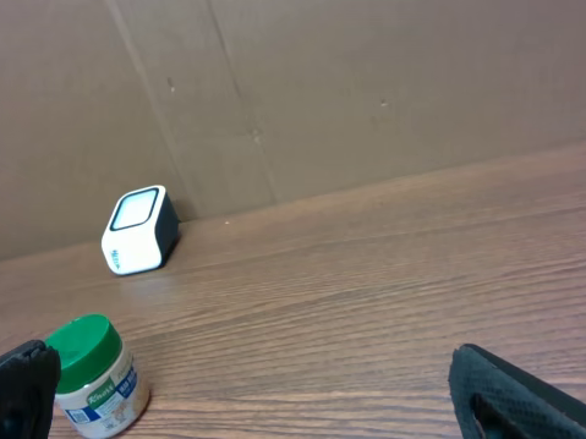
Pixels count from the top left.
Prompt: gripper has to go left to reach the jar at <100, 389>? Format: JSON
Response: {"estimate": true}

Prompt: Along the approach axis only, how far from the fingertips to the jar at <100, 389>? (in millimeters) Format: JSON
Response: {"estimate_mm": 150}

